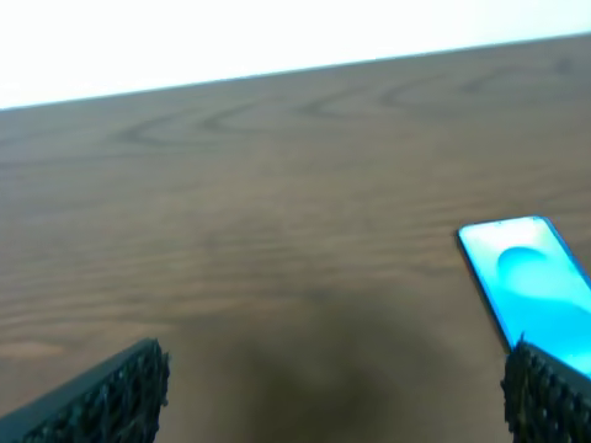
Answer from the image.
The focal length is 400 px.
Relative to the end effector, the phone at pixel (x=548, y=307) falls on the right.
Counting only the direction the gripper points, the phone at pixel (x=548, y=307) is ahead of the jaw tips by 14.2 centimetres.
